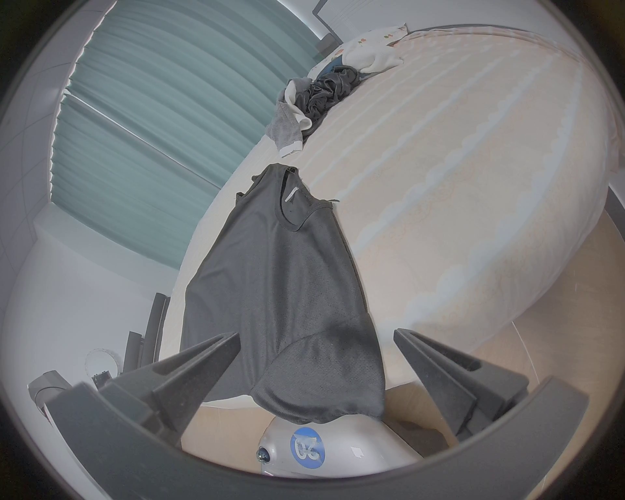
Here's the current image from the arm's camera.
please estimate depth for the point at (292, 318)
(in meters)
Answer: About 0.168 m
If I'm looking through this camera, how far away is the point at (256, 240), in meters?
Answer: About 0.307 m
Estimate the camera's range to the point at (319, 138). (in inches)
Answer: About 13.3 in
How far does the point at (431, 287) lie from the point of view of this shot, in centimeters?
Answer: About 9.9 cm
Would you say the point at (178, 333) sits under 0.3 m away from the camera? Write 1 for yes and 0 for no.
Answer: 0
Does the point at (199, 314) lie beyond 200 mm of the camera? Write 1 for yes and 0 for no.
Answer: 1
